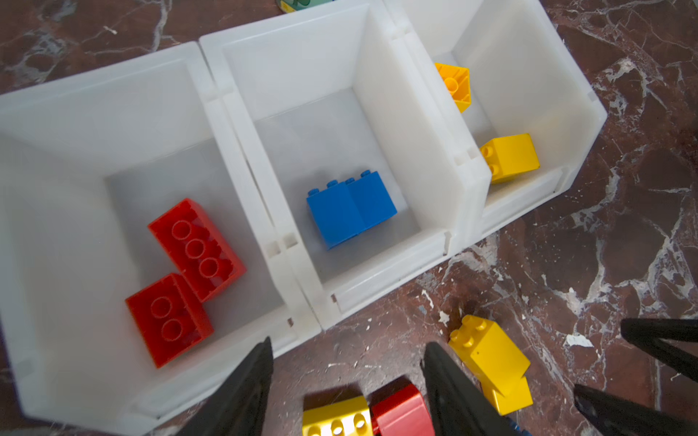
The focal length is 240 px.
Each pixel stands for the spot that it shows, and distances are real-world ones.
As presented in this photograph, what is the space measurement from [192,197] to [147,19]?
16.7cm

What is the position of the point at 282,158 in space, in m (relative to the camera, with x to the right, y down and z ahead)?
(-0.057, -0.048, 0.215)

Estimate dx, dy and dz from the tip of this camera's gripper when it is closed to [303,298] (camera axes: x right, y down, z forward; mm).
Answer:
(-24, -7, 46)

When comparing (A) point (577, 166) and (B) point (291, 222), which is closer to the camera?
(B) point (291, 222)

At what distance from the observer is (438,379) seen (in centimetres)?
7.9

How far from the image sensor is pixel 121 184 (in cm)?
19.4

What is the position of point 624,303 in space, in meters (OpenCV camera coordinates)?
(0.271, 0.080, 0.240)

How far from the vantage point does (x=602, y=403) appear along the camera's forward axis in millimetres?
125

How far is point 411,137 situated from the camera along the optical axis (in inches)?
7.03

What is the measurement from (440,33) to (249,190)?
0.223m

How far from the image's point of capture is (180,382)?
142 mm

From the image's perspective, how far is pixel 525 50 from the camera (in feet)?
0.654

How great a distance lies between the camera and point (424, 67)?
0.160 m

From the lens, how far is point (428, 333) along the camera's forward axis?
20.9 centimetres

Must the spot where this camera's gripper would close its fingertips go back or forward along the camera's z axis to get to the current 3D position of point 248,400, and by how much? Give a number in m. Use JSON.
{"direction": "back", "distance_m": 0.021}

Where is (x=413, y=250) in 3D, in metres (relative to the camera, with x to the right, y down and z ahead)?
(0.047, 0.023, 0.174)

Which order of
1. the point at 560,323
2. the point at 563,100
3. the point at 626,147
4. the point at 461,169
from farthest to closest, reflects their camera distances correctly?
the point at 626,147 → the point at 560,323 → the point at 563,100 → the point at 461,169

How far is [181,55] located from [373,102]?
137 mm

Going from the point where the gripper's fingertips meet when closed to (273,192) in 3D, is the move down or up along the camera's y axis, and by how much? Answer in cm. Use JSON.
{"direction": "up", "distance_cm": 6.3}

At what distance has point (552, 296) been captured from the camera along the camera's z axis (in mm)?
231

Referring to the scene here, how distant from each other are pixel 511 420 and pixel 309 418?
0.552 feet

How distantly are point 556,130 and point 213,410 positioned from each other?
27.3 cm

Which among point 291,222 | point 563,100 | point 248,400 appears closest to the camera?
point 248,400

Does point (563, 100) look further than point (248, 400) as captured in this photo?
Yes

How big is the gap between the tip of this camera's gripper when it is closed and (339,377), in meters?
0.121

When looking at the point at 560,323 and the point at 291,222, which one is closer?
the point at 291,222

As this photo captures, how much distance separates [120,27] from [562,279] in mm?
466
